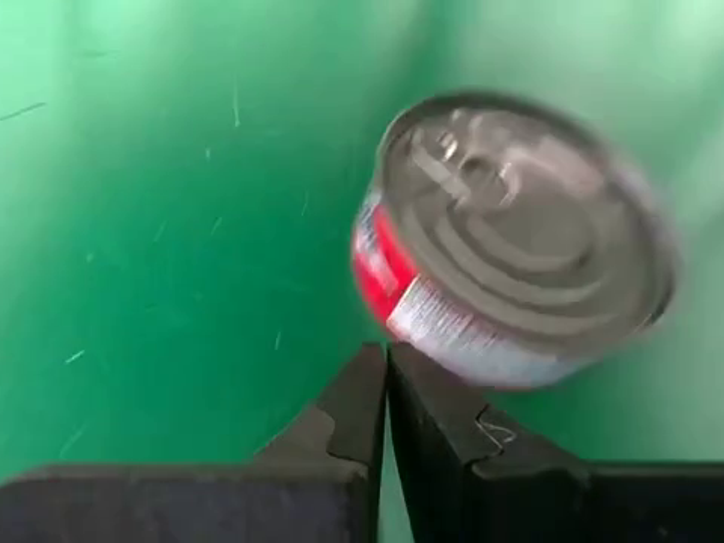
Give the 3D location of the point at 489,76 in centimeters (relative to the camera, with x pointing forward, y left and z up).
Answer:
(21.8, -5.6, 8.6)

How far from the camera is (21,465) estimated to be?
0.323 feet

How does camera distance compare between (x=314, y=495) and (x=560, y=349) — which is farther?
(x=560, y=349)

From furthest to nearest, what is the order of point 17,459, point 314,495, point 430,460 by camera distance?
1. point 17,459
2. point 430,460
3. point 314,495

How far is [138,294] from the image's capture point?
0.125 meters

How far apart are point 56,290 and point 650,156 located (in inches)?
9.10

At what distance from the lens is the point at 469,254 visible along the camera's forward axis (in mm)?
145

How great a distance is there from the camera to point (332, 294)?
0.140 m

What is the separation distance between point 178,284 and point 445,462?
91mm

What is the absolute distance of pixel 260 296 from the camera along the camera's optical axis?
13.4cm

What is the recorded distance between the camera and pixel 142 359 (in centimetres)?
11.6

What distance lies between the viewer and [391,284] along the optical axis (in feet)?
0.456

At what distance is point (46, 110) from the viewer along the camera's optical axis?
0.486 ft

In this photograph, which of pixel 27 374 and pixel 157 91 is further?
pixel 157 91

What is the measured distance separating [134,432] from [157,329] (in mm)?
26

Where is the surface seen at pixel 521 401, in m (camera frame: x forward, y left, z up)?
(0.138, -0.044, -0.037)

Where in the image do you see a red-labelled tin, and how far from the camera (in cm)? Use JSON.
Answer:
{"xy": [510, 240], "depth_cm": 15.3}

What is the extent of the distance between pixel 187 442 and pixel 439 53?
18.9 cm
